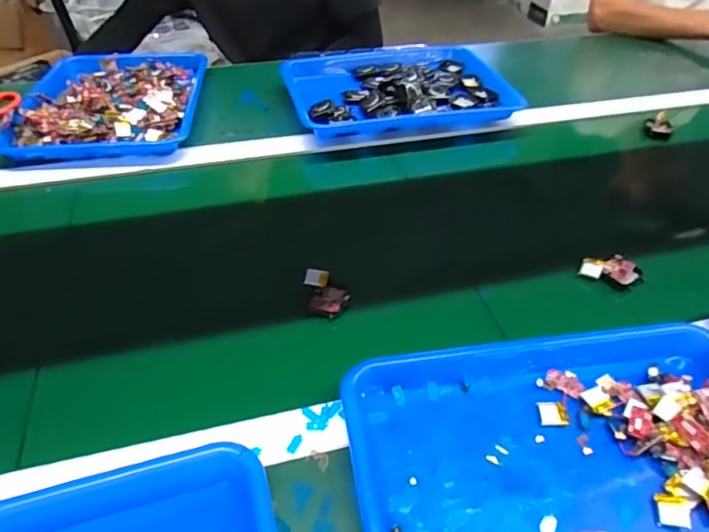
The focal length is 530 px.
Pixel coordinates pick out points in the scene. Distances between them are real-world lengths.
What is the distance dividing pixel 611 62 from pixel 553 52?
12.9 cm

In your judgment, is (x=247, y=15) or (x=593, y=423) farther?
(x=247, y=15)

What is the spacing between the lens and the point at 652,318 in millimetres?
800

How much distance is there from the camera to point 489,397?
16.95 inches

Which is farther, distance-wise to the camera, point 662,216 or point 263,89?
point 662,216

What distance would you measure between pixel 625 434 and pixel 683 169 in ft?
3.532

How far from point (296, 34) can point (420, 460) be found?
2.859 feet

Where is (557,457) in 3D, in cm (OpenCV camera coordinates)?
(15.2, 14.4, 39.5)

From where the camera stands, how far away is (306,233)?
3.659 feet

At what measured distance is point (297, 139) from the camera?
726mm

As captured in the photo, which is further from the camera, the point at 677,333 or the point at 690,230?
the point at 690,230

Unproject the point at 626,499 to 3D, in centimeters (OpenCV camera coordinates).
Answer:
(19.3, 16.5, 37.3)

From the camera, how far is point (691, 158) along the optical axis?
121.4 cm

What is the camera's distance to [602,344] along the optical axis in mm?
478

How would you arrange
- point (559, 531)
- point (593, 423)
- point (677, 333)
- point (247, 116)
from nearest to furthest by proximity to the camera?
point (559, 531), point (593, 423), point (677, 333), point (247, 116)

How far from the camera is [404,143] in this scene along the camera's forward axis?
2.475 feet

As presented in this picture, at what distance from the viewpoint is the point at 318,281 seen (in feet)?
1.701

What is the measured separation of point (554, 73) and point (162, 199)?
991 millimetres

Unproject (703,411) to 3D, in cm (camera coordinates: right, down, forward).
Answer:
(26.9, 11.2, 40.6)

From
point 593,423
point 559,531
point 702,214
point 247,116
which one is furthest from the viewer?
point 702,214

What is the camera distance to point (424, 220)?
1.030 m

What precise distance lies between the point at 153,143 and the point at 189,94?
0.419 ft

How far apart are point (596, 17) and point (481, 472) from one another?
100.7 cm
